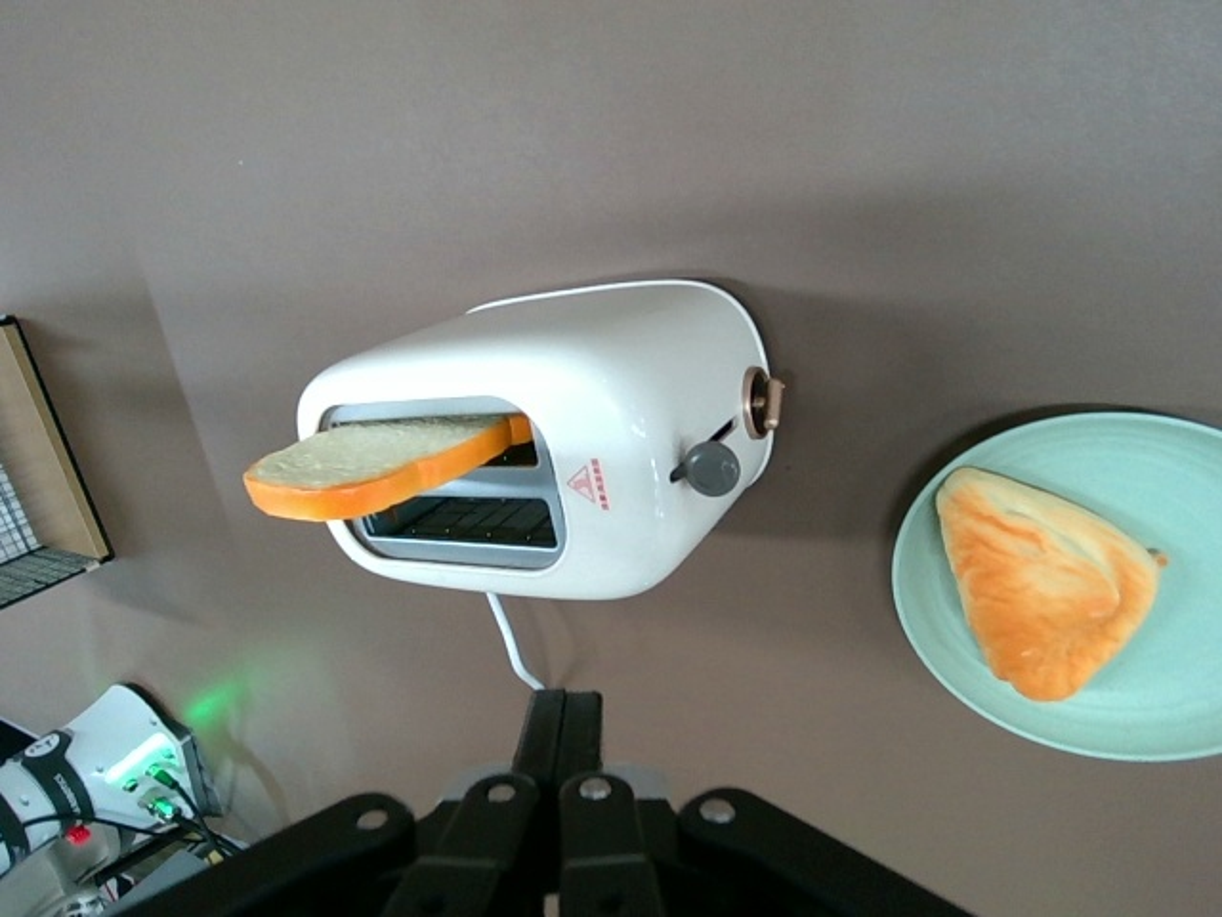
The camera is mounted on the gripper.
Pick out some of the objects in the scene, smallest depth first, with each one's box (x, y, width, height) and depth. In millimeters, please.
1. white toaster: [298, 281, 483, 319], 309 mm
2. bread slice: [244, 415, 287, 107], 314 mm
3. light green plate: [892, 413, 330, 347], 356 mm
4. bread slice: [936, 468, 225, 233], 358 mm

